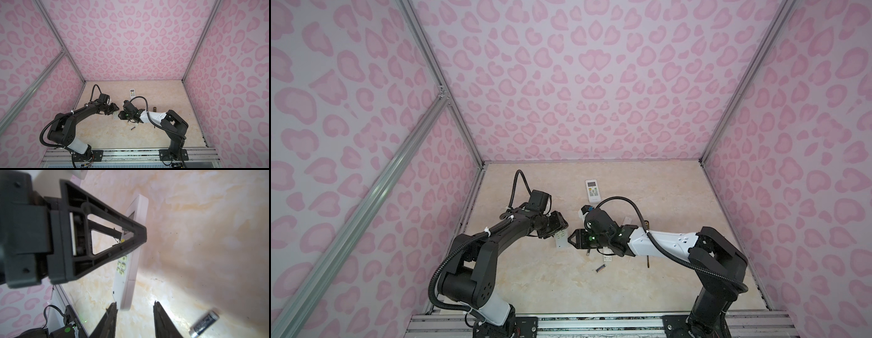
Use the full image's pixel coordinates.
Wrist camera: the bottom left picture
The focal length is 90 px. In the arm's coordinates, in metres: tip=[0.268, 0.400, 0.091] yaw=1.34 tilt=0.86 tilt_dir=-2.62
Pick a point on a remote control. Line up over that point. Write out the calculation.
Remote control: pixel (129, 271)
Going straight down, the gripper lands at: (162, 291)
Gap right in the image ≈ -0.005 m
Gap up in the image ≈ 0.034 m
Image right, in the arm's axes = (cos(yaw), sin(yaw)) = (cos(1.34), sin(1.34)) = (0.229, 0.973)
Image up, in the arm's axes = (-sin(yaw), cos(yaw)) = (-0.973, 0.229)
Move = gap right * image right + gap up * image up = -0.005 * (0.229, 0.973) + 0.034 * (-0.973, 0.229) = (-0.034, 0.003) m
New position = tip + move = (0.268, 0.400) + (-0.034, 0.003) = (0.234, 0.403) m
Length of the move = sqrt((-0.034)^2 + 0.003^2) = 0.034 m
Lined up to begin with (within 0.02 m)? 0.034 >= 0.02, so no
